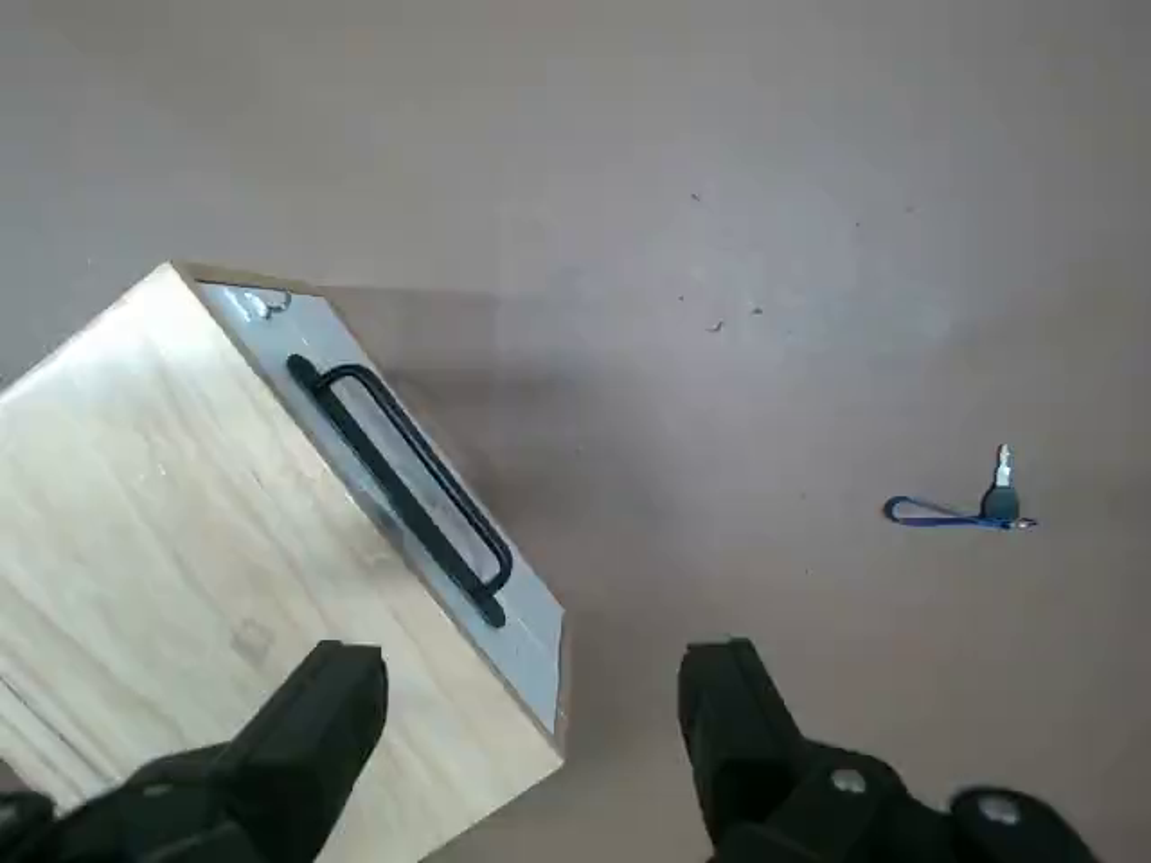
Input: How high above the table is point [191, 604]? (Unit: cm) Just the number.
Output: 21.1
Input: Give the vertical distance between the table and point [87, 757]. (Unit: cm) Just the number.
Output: 21.3
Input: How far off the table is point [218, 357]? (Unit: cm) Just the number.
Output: 20.7
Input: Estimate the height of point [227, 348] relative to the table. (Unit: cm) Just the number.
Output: 20.6
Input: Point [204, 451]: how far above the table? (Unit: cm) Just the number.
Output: 20.8
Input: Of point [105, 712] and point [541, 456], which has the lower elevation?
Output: point [541, 456]
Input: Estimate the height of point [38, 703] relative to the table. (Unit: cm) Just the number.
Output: 21.4
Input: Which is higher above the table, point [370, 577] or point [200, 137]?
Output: point [370, 577]
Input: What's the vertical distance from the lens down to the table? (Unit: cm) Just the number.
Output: 56.8
